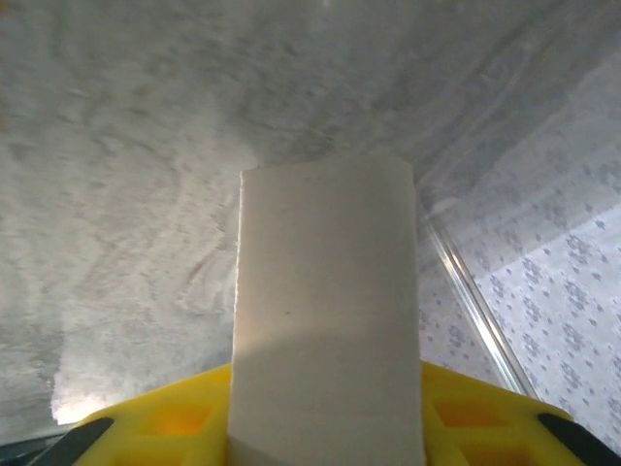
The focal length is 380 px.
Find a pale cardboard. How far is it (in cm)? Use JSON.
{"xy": [326, 387], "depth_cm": 6.0}
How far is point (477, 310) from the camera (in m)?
0.87
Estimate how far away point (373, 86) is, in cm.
7.6
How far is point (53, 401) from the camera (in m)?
0.24
